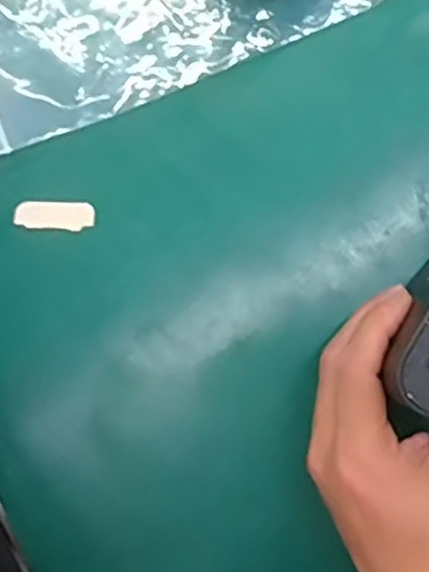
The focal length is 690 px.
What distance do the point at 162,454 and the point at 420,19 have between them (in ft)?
0.928

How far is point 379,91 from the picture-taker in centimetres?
37.7

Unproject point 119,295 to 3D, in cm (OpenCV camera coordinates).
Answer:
(-5.0, 0.4, 38.0)

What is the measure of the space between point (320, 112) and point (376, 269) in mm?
94

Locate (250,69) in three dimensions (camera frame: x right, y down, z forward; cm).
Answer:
(2.0, -12.4, 38.3)

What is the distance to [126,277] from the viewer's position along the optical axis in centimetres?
38.0

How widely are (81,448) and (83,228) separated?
0.374 feet

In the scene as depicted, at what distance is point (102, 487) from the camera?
377 millimetres

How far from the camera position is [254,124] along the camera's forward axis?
37.9 cm

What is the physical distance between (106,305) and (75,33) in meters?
0.157

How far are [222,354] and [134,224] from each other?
8.5 cm

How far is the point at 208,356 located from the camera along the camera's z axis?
37.9 cm

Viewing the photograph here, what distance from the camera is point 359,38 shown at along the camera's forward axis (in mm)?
380

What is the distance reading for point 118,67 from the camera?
0.389m

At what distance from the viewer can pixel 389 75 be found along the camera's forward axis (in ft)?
1.241

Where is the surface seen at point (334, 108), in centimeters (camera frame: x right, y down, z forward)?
(6.8, -10.1, 37.9)

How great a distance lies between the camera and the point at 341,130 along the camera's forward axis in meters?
0.378

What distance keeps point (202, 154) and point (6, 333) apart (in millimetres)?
140
